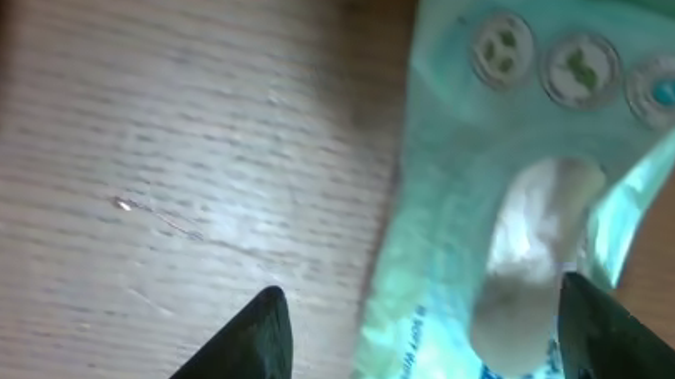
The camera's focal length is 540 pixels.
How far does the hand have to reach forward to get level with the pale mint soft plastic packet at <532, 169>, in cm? 2.7cm
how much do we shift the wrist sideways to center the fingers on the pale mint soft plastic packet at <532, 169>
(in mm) 25mm to the right
